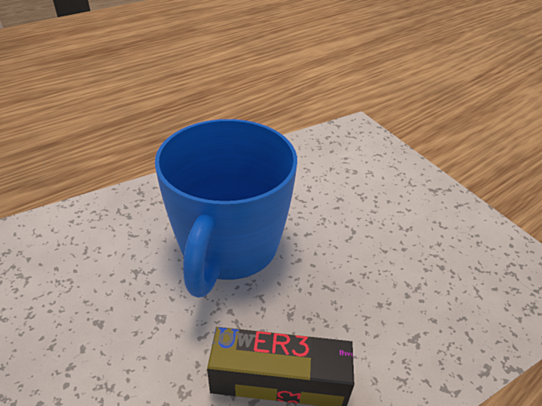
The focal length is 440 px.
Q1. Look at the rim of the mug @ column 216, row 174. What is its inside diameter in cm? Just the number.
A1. 7.3

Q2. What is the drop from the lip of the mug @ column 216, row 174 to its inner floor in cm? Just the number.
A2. 6.1

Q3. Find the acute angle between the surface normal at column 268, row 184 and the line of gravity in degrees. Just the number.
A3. 83

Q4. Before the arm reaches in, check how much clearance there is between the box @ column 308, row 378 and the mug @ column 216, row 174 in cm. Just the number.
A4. 1.8

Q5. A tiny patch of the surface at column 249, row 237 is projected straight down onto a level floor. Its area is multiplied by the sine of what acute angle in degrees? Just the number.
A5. 5

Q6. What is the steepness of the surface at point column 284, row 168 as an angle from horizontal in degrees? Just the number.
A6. 86

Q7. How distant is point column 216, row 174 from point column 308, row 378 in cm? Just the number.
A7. 14.6

